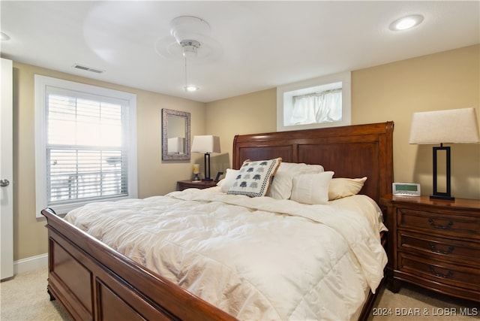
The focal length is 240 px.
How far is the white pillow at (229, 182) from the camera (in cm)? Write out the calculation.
Endpoints: (234, 169), (221, 191)
Real size: about 30.6 cm
Size in pixels = sqrt((234 - 221)^2 + (191 - 169)^2) = 26 px
Distance = focal length * real size / size in pixels = 240 * 30.6 / 26 = 282.5 cm
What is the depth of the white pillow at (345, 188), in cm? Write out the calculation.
Endpoints: (328, 188), (362, 187)
Real size: about 35.5 cm
Size in pixels = sqrt((362 - 328)^2 + (188 - 187)^2) = 34 px
Distance = focal length * real size / size in pixels = 240 * 35.5 / 34 = 250.6 cm
